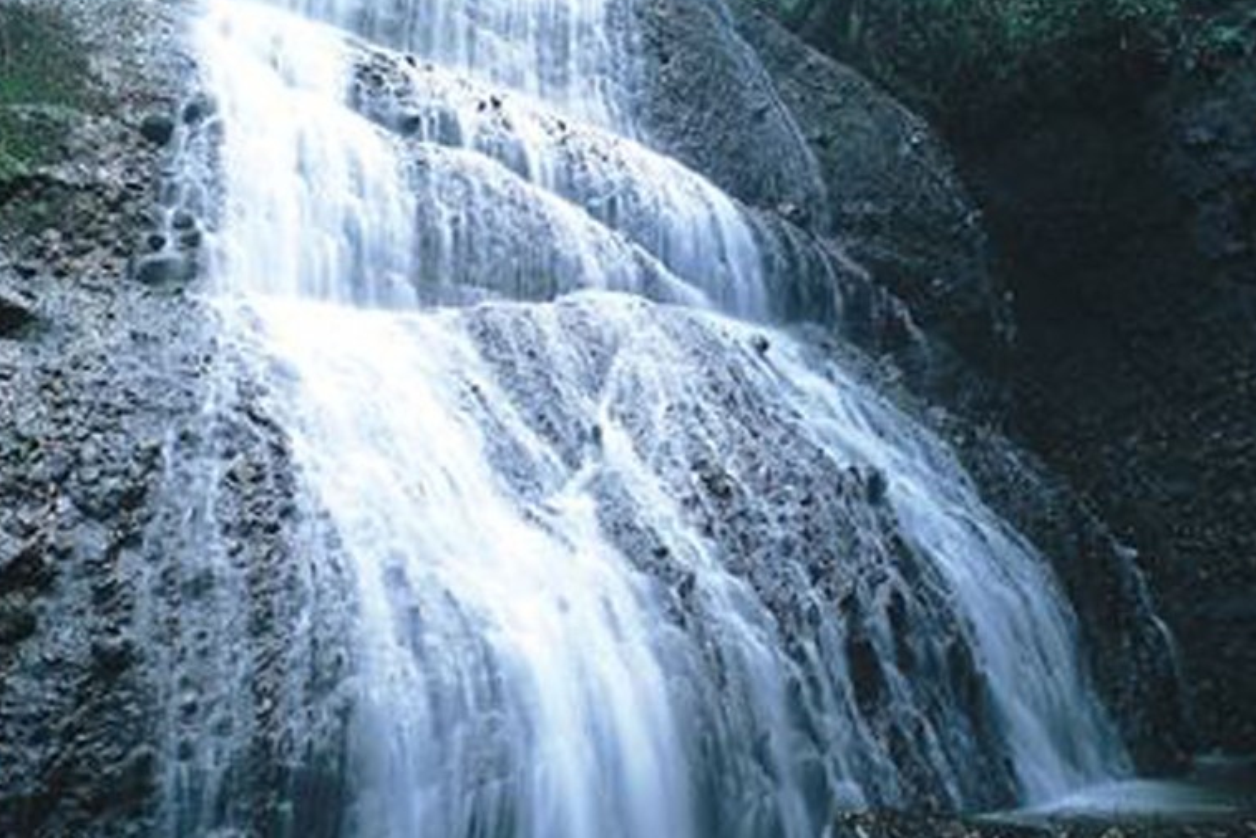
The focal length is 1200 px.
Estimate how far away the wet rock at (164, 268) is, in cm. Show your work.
Edge pixels: (132, 271), (195, 267)
Actual size ≈ 33.3 cm
Size in the image = sqrt((195 - 132)^2 + (271 - 267)^2) = 63 px
Distance = focal length * actual size / size in the image = 1200 * 33.3 / 63 = 634.3 cm
